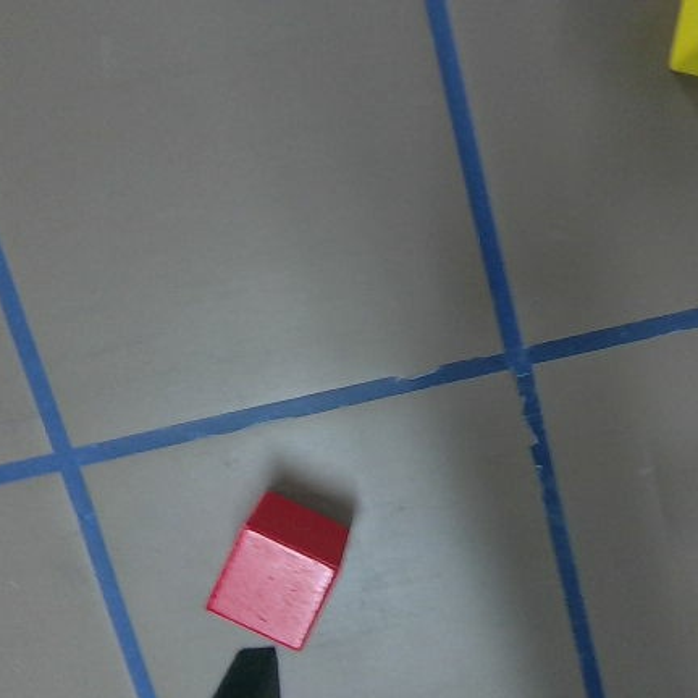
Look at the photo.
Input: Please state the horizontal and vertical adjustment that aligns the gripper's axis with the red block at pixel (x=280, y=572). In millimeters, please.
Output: left 92, then down 52
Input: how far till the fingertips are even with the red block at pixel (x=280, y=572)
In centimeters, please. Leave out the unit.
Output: 19.3
